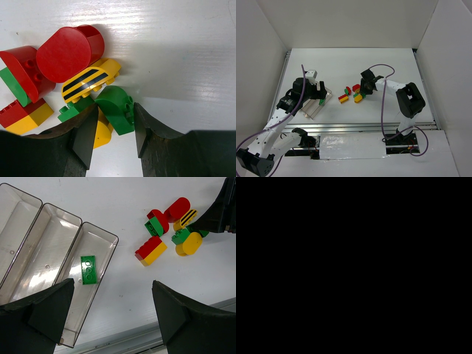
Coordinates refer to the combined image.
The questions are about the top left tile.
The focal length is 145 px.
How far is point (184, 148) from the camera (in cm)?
3.7
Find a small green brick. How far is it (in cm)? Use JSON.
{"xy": [70, 110], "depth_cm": 15.7}
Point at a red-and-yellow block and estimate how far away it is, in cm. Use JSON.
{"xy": [22, 116], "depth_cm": 18.2}
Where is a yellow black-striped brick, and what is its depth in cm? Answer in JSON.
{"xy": [88, 81], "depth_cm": 13.3}
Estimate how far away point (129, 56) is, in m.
0.145
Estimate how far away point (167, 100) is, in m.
0.156
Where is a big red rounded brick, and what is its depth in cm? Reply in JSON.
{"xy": [66, 53], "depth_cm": 12.6}
